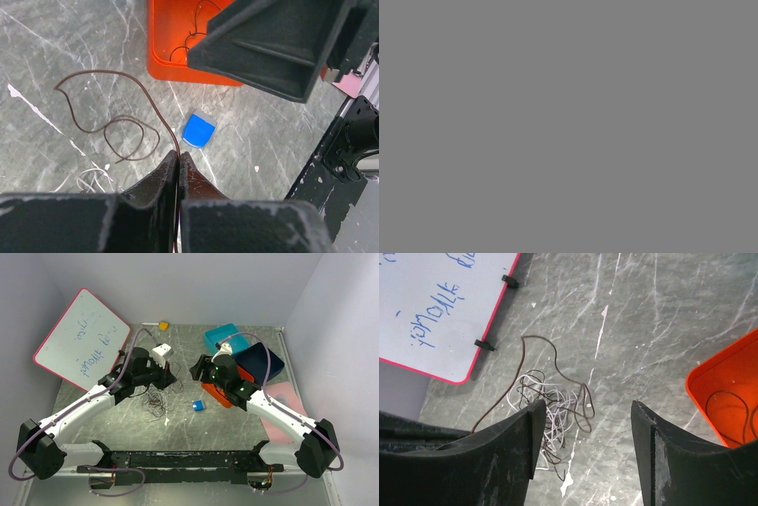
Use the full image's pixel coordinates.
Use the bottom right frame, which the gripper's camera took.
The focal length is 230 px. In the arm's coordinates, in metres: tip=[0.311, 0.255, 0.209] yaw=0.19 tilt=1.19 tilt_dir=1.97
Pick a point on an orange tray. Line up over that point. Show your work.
Orange tray: at (748, 374)
Where the gripper would land: (659, 424)
Error right in the picture ≈ 0.115 m
Error up in the picture ≈ 0.056 m
Picture right, in the arm's axes = (cos(yaw), sin(yaw)) = (cos(0.19), sin(0.19)) = (0.982, 0.189)
Picture up, in the arm's axes = (-sin(yaw), cos(yaw)) = (-0.189, 0.982)
Move = error right · picture right + error up · picture up = 0.115 · (0.982, 0.189) + 0.056 · (-0.189, 0.982) = (0.102, 0.077) m
Goal = tip + move = (0.311, 0.255) + (0.102, 0.077) = (0.413, 0.332) m
Distance to move = √(0.102² + 0.077²) = 0.128 m
Lined up already (within 0.02 m)? 0.128 ≥ 0.02, so no
